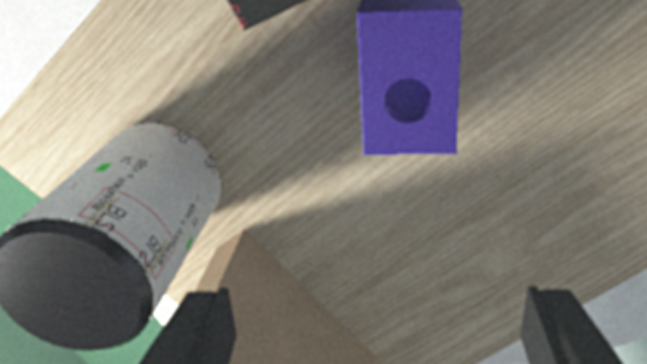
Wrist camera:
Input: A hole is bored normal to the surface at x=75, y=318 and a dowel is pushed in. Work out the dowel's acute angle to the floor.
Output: 90°
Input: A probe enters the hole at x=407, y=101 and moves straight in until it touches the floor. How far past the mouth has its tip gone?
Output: 0.008 meters
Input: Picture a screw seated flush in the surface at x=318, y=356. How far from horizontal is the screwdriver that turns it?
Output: 0°
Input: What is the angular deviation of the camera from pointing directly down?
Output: 30°
